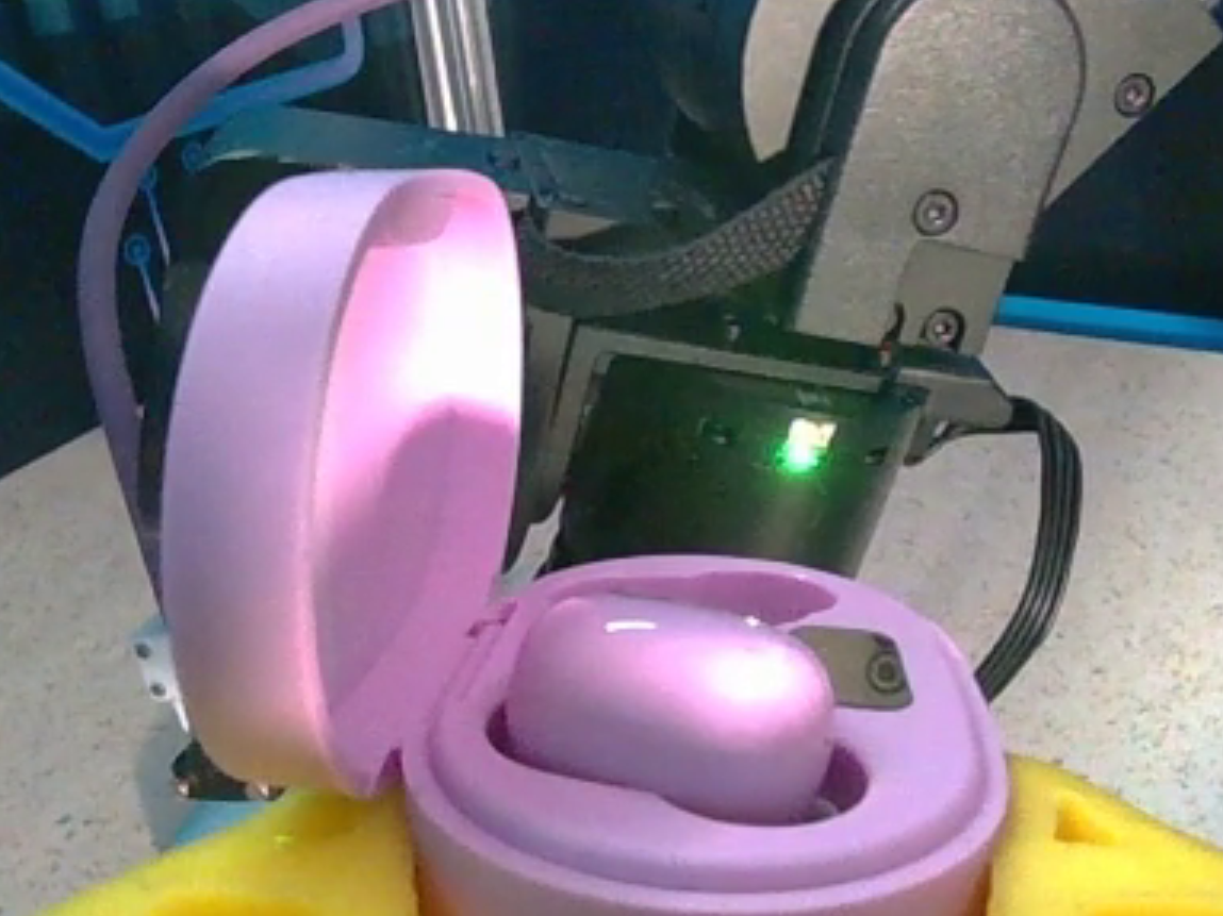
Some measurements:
the purple earbud width estimate:
1 cm
the purple earbud end-to-end length:
2 cm
